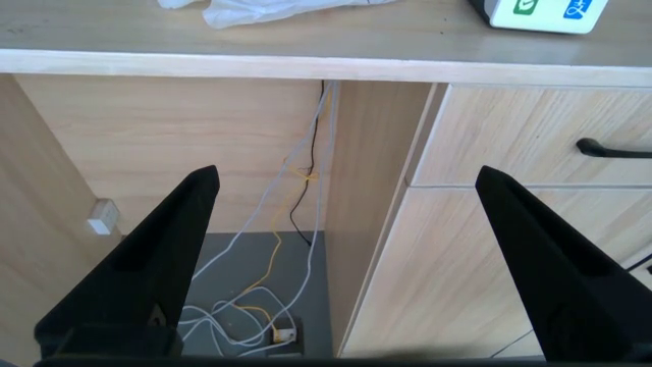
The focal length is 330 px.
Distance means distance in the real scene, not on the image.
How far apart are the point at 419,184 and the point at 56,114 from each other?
3.082 ft

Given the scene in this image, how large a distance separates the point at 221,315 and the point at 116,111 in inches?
26.60

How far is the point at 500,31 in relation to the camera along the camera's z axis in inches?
11.93

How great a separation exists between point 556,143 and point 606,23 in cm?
11.9

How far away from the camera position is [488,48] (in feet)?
0.932

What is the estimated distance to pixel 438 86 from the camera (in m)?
0.300

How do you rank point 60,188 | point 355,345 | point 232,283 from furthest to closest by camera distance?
point 232,283 > point 60,188 > point 355,345

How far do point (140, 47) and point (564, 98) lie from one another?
0.376m

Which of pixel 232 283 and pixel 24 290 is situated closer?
pixel 24 290

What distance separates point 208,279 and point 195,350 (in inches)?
8.57

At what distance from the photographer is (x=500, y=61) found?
0.904ft

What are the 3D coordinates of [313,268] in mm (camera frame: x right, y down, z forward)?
(-37, 271, 1182)

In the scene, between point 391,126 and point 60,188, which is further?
point 60,188

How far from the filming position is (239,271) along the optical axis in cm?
116.4

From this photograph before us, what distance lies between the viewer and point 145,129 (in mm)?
907

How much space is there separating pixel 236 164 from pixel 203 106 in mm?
213

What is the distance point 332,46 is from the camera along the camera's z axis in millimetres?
272

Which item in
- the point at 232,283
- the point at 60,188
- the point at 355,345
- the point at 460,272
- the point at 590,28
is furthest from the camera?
the point at 232,283

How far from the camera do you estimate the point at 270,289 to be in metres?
1.131

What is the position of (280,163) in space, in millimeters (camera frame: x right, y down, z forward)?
(-131, -85, 1024)

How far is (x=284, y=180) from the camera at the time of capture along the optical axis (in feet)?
3.525

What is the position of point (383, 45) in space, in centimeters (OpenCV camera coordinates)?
(4.9, -12.1, 27.5)

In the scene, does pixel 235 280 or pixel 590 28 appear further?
pixel 235 280
